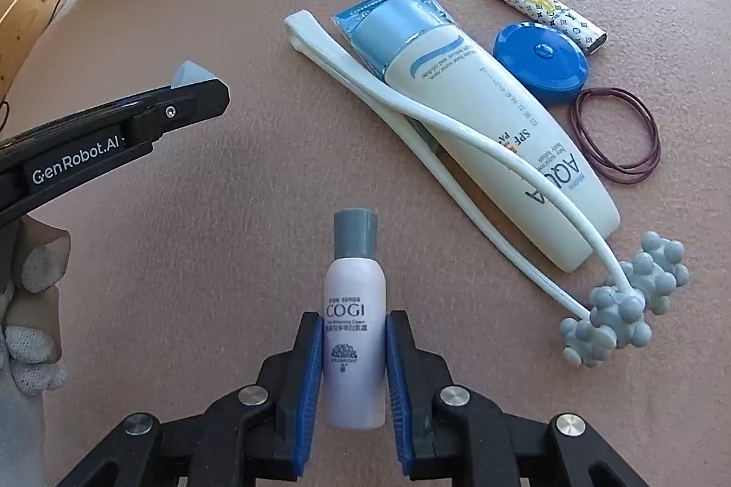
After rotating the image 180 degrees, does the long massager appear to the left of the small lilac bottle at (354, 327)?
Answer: yes
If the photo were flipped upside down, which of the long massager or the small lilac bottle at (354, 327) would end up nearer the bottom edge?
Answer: the long massager
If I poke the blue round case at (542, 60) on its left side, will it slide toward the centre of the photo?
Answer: no
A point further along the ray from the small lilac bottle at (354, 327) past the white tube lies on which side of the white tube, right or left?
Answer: right
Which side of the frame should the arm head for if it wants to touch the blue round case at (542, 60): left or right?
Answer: right
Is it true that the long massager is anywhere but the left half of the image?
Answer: yes
